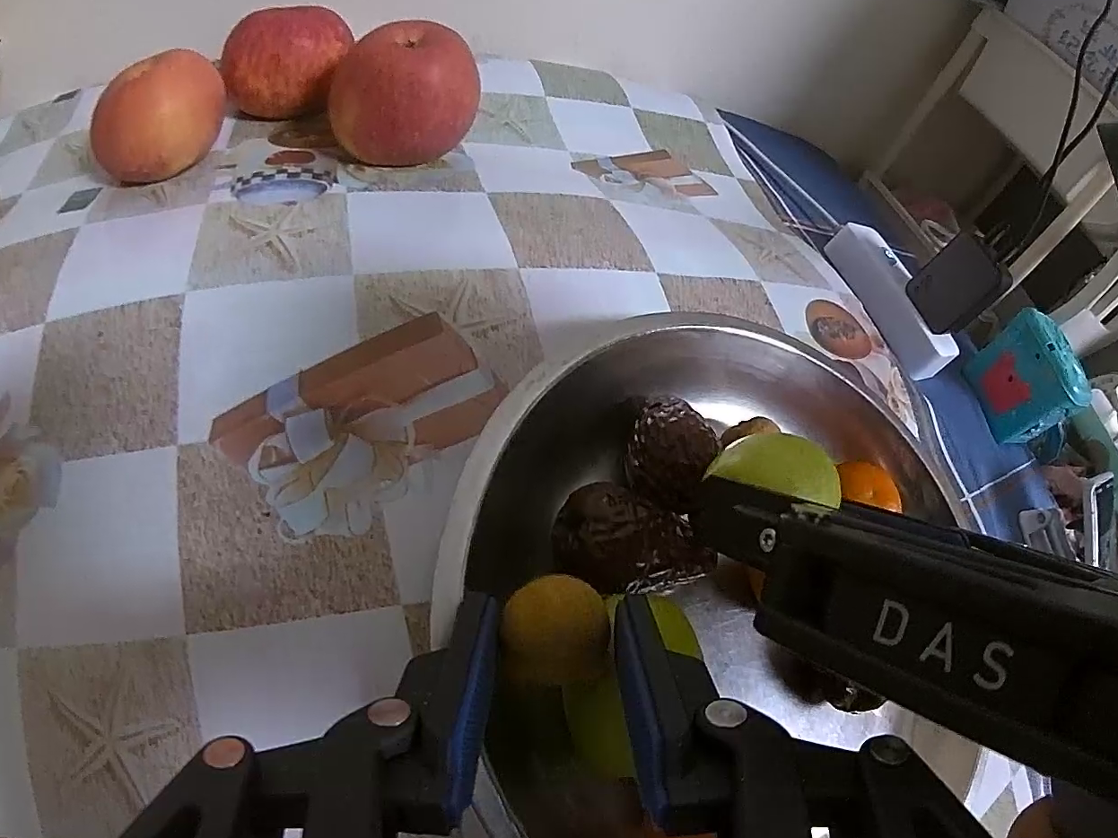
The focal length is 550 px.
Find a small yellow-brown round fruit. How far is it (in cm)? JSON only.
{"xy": [552, 624], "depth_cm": 11.5}
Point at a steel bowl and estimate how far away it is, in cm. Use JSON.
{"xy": [563, 826], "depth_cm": 12.3}
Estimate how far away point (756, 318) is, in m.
0.251
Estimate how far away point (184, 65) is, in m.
0.161
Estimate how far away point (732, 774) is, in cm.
6.4
